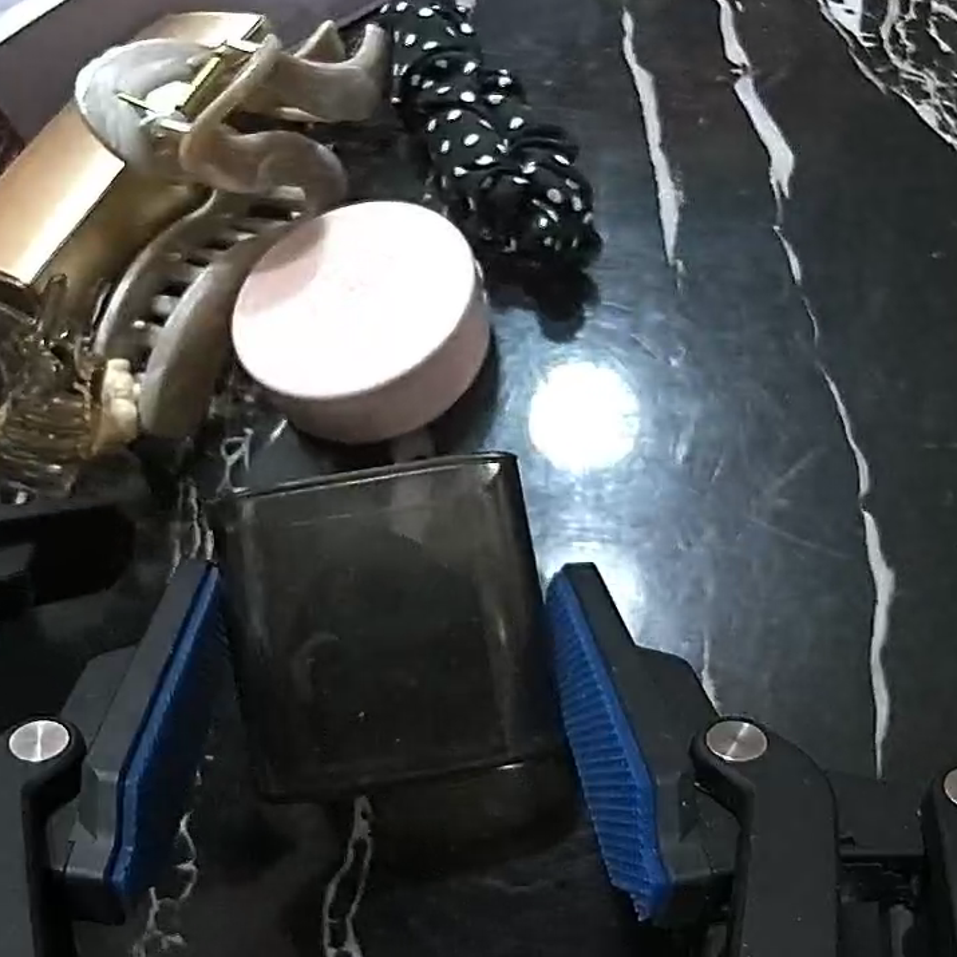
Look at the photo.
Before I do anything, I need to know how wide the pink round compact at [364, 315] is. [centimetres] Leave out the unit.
4.8
